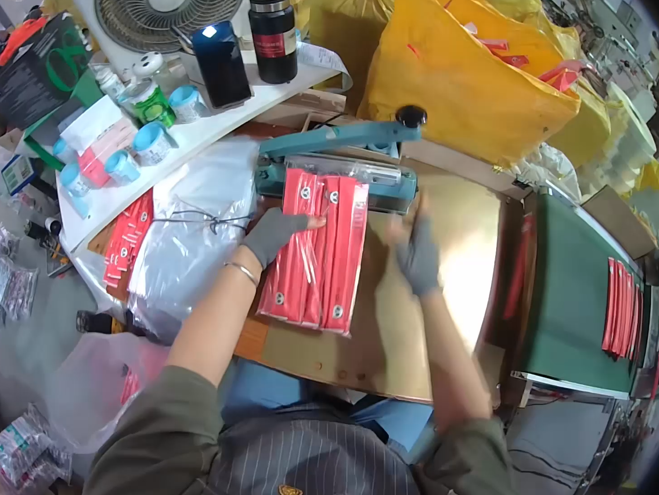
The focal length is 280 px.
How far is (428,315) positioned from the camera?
36.4 cm

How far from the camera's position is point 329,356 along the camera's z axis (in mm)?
471

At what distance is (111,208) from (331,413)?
1.909 ft

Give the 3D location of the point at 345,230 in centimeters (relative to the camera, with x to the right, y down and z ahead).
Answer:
(2.4, -2.5, 41.4)

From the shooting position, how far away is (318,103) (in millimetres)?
513

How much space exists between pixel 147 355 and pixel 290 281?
357mm

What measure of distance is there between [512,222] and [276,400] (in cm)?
66.1

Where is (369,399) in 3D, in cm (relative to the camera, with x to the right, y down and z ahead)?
(9.8, 33.2, 54.1)

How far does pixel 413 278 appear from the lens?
379 millimetres

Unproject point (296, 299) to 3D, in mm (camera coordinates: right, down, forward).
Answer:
(-49, 80, 417)

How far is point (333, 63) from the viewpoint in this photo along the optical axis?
0.51 meters

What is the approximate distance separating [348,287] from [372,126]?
242mm

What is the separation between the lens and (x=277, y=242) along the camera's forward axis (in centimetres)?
40.7

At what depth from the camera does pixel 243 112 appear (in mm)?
468

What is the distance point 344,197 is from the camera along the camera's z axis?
1.365 ft

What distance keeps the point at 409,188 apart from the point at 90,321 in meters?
0.94

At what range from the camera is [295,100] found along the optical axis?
1.671 feet

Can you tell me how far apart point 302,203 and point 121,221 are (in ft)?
1.25
